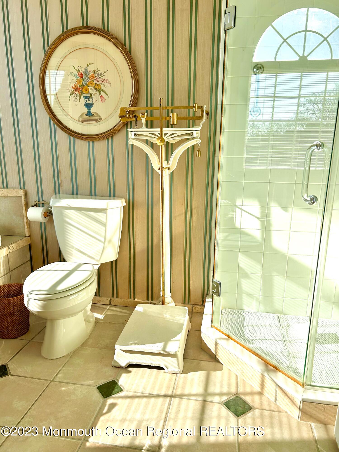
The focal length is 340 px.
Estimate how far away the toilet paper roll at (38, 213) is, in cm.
236.5
